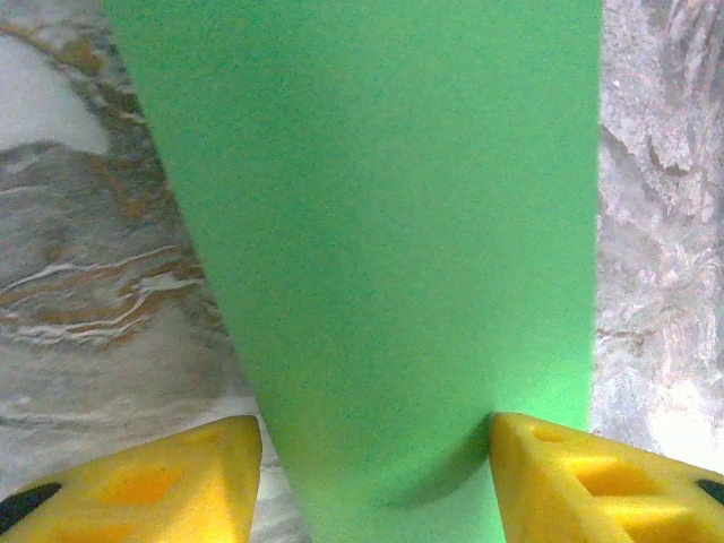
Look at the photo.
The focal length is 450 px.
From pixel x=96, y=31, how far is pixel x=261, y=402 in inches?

3 in

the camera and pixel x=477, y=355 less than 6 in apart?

Yes

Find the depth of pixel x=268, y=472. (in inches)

5 in

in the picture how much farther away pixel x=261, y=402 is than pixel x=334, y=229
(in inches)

1 in

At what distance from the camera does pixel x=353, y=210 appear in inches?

3 in

